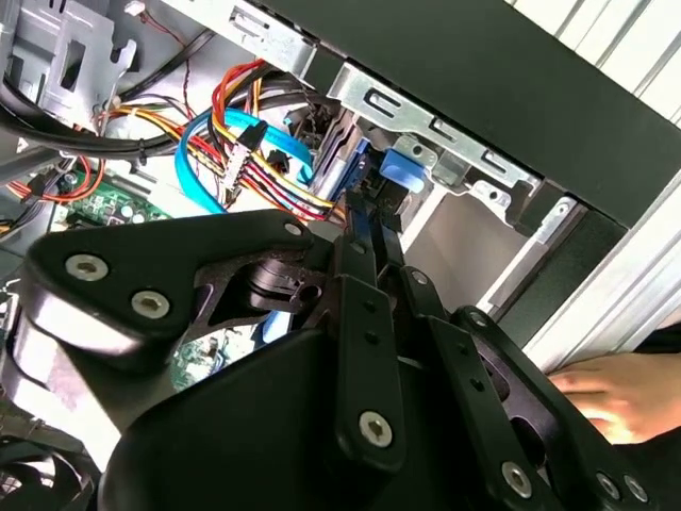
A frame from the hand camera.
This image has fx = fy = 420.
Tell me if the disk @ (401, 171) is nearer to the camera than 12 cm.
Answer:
no
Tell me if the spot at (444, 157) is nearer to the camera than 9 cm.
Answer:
no
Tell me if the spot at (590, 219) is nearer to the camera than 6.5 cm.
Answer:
no
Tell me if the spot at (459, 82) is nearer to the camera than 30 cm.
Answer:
yes
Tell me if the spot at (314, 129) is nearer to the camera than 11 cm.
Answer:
no
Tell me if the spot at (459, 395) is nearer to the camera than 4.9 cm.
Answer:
no
